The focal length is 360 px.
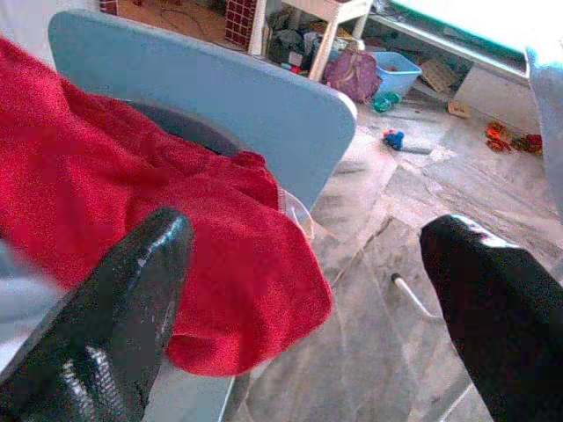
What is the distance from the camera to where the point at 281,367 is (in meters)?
0.772

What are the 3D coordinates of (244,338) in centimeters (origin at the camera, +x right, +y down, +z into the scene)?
(-1.8, 6.5, 17.8)

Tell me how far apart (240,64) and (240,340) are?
11.04 inches

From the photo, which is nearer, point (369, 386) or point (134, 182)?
point (134, 182)

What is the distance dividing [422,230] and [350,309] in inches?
33.36

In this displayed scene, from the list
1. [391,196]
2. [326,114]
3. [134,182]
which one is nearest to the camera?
[134,182]

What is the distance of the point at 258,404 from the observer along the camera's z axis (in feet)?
2.351

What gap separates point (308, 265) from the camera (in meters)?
0.207

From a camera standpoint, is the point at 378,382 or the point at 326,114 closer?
the point at 326,114

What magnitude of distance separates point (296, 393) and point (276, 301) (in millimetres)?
652

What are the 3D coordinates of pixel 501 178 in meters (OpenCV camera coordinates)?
(0.936, -0.124, 1.488)

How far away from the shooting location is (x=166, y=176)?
26.5 centimetres

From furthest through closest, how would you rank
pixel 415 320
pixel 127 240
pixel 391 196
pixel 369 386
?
1. pixel 391 196
2. pixel 415 320
3. pixel 369 386
4. pixel 127 240

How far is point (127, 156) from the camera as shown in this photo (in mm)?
216

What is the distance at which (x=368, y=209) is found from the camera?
1.165 metres

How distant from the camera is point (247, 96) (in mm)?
370

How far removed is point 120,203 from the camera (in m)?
0.210

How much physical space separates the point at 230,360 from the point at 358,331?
0.760 metres

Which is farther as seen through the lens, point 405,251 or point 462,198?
point 462,198

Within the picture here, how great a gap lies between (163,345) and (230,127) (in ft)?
1.080

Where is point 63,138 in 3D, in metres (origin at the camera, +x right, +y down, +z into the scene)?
(-0.128, -0.041, 0.209)

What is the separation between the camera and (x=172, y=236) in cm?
8.6

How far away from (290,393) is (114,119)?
0.658 meters
